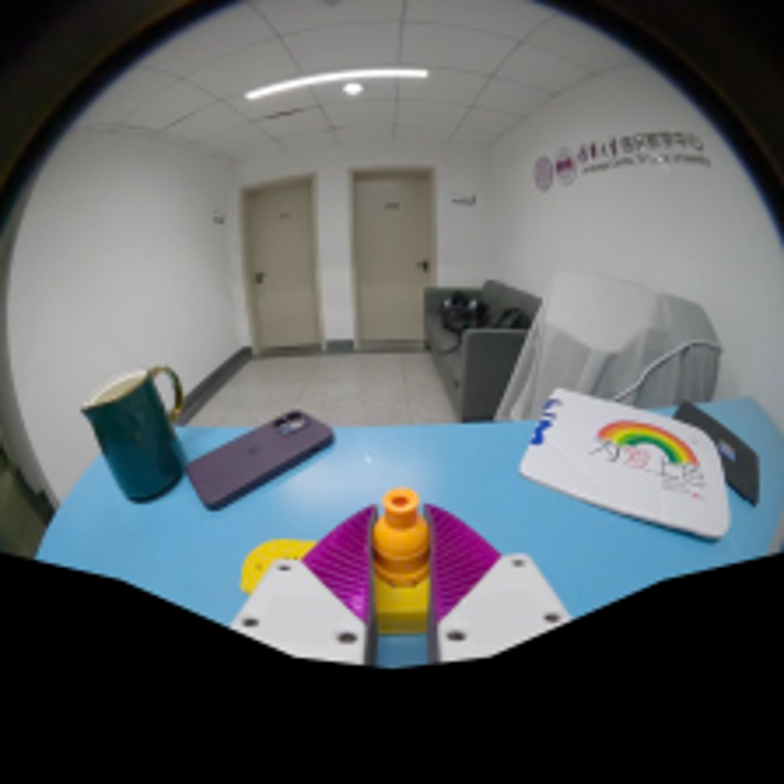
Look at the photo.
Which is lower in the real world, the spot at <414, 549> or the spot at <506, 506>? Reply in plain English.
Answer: The spot at <506, 506> is lower.
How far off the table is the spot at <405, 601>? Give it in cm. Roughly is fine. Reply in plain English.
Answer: It's 3cm up.
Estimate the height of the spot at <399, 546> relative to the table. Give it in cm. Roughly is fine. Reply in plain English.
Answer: Its height is 7cm.
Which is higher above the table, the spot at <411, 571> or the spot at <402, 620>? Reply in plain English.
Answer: It's the spot at <411, 571>.
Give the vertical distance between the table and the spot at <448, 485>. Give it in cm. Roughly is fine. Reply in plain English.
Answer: Its height is 0cm.
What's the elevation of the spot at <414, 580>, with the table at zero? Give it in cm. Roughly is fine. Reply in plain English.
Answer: It's 4cm up.
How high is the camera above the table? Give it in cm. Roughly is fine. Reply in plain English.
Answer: It's 20cm up.
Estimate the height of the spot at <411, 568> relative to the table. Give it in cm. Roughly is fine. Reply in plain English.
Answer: Its height is 5cm.
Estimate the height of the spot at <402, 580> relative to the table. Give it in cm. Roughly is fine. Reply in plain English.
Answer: It's 4cm up.
